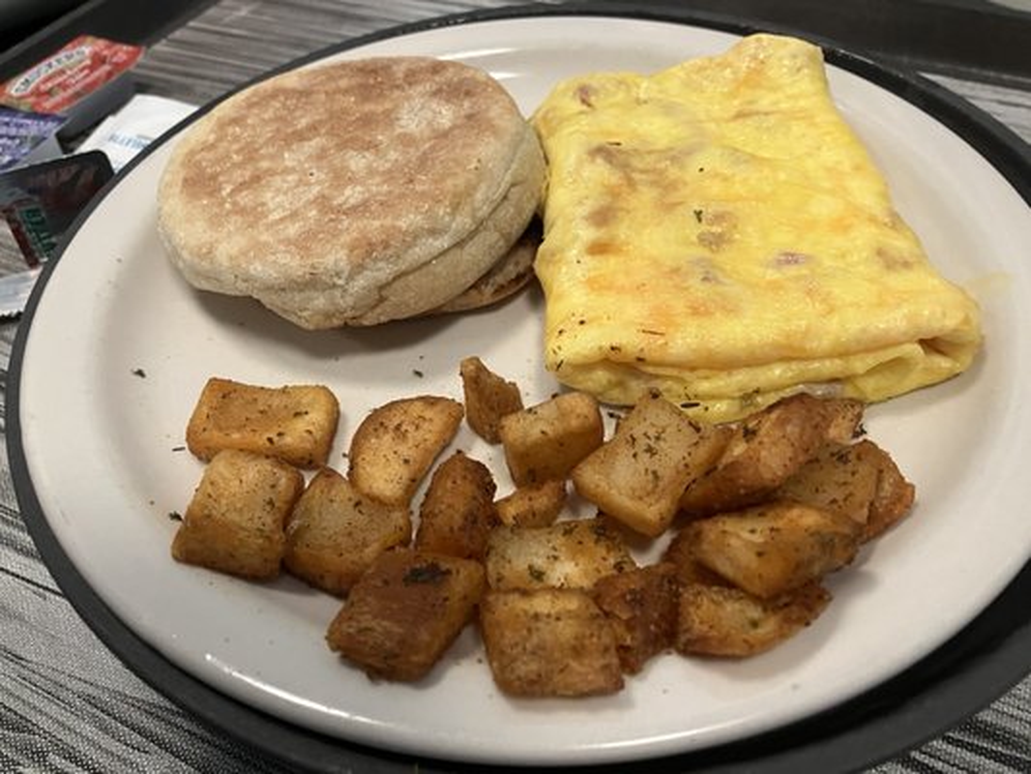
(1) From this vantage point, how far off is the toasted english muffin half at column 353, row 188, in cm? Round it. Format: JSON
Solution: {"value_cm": 35}
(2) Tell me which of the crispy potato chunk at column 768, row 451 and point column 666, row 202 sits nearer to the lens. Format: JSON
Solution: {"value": "crispy potato chunk at column 768, row 451"}
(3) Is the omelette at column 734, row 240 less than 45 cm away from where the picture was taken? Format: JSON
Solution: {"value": true}
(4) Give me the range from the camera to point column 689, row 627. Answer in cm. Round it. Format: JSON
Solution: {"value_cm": 28}
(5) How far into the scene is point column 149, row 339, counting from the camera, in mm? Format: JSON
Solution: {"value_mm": 369}
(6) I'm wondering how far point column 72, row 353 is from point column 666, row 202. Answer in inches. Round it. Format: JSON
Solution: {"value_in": 6}
